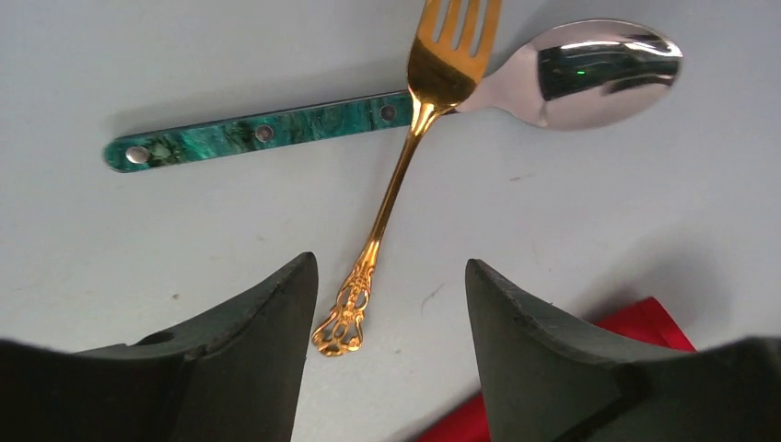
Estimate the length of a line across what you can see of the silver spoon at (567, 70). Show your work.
True size: about 3.9 cm
Edges: (563, 24), (573, 129)
Apparent size = sqrt((573 - 563)^2 + (129 - 24)^2) = 105 px
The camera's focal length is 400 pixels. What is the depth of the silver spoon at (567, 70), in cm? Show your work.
Distance = focal length * true size / apparent size = 400 * 3.9 / 105 = 14.9 cm
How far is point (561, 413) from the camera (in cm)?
6.7
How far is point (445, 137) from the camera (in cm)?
16.7
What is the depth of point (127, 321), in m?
0.180
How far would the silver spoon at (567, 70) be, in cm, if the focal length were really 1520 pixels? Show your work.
Distance = focal length * true size / apparent size = 1520 * 3.9 / 105 = 56.5 cm
